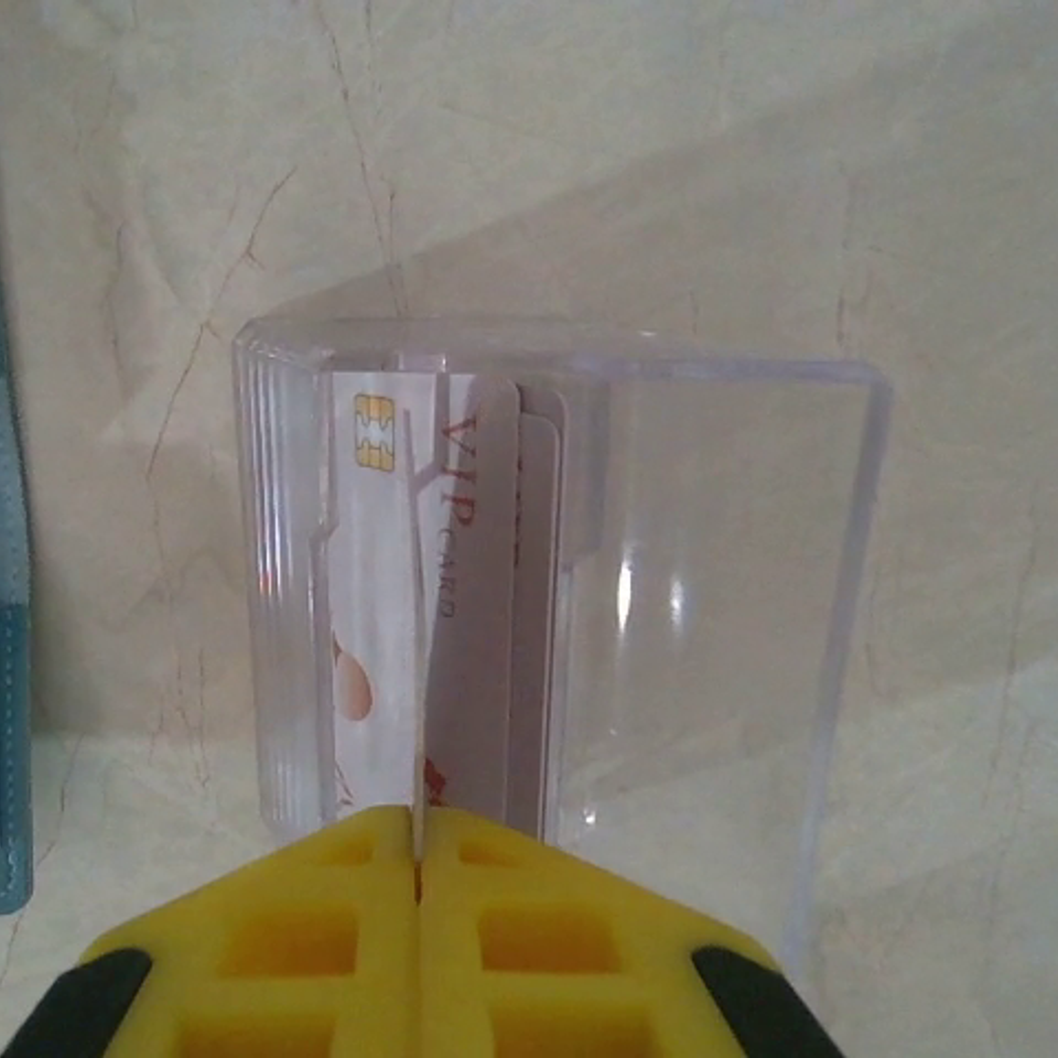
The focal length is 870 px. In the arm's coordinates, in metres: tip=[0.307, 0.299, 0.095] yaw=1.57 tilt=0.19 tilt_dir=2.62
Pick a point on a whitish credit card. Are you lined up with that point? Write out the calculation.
Whitish credit card: at (424, 640)
Spot straight below the gripper: (394, 713)
Error right in the picture ~ 0.003 m
Error up in the picture ~ 0.014 m
Picture right, in the arm's axes = (cos(yaw), sin(yaw)) = (cos(1.57), sin(1.57)) = (0.001, 1.000)
Picture up, in the arm's axes = (-sin(yaw), cos(yaw)) = (-1.000, 0.001)
Move = error right * picture right + error up * picture up = 0.003 * (0.001, 1.000) + 0.014 * (-1.000, 0.001) = (-0.014, 0.003) m
New position = tip + move = (0.307, 0.299) + (-0.014, 0.003) = (0.293, 0.302) m
Distance to move = sqrt((-0.014)**2 + 0.003**2) = 0.014 m
Lined up (within 0.02 m)? 0.014 < 0.02, so yes
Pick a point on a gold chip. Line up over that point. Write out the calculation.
Gold chip: at (371, 452)
Spot straight below the gripper: (394, 713)
Error right in the picture ~ -0.003 m
Error up in the picture ~ 0.038 m
Picture right, in the arm's axes = (cos(yaw), sin(yaw)) = (cos(1.57), sin(1.57)) = (0.001, 1.000)
Picture up, in the arm's axes = (-sin(yaw), cos(yaw)) = (-1.000, 0.001)
Move = error right * picture right + error up * picture up = -0.003 * (0.001, 1.000) + 0.038 * (-1.000, 0.001) = (-0.038, -0.003) m
New position = tip + move = (0.307, 0.299) + (-0.038, -0.003) = (0.269, 0.296) m
Distance to move = sqrt((-0.038)**2 + (-0.003)**2) = 0.038 m
Lined up already (within 0.02 m)? 0.038 >= 0.02, so no
